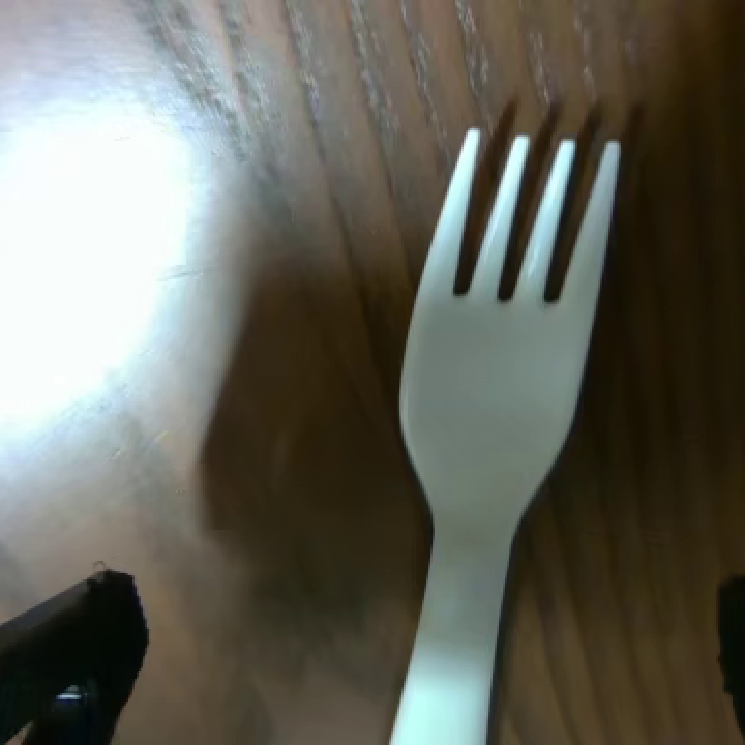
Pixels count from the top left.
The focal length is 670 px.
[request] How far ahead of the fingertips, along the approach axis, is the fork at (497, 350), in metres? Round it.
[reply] Around 0.02 m forward.
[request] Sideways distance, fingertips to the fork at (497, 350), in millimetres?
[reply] Best guess: 12 mm right.
